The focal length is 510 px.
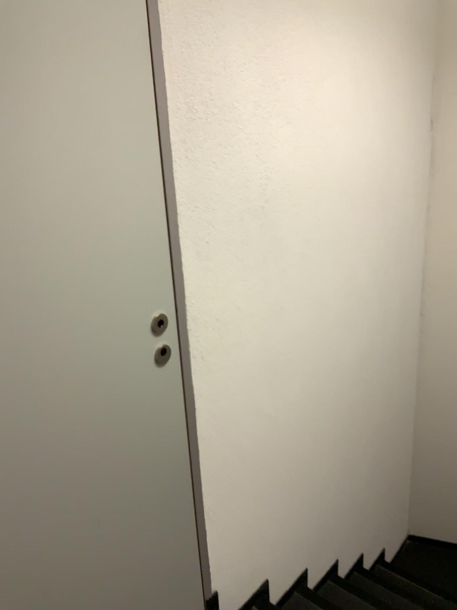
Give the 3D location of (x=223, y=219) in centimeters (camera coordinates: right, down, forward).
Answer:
(-1, -22, 140)

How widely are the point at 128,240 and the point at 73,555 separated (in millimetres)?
739

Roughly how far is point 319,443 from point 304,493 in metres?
0.20

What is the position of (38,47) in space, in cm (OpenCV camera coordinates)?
(-35, -46, 94)

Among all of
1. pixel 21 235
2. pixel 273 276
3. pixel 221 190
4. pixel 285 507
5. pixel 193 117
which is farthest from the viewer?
pixel 285 507

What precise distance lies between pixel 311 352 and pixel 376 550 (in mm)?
1529

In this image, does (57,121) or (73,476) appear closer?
(57,121)

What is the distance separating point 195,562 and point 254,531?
11.5 inches

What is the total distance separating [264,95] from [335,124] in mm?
410

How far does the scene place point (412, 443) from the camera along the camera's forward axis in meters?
2.93

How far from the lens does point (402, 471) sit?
2.89m

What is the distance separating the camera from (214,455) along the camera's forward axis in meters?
1.54

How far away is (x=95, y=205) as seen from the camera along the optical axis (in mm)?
1089

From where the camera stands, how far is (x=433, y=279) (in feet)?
8.46

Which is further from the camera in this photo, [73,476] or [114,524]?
[114,524]

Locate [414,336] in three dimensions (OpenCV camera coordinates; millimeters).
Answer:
(988, 199, 2705)

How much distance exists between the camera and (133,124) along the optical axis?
1.13 m

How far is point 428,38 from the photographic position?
2260 millimetres

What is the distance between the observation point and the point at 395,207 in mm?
2240

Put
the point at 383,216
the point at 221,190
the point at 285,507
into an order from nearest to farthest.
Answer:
the point at 221,190 < the point at 285,507 < the point at 383,216

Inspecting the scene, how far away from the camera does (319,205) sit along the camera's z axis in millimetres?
1755

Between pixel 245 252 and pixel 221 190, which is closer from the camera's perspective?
pixel 221 190

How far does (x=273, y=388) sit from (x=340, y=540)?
3.57 ft
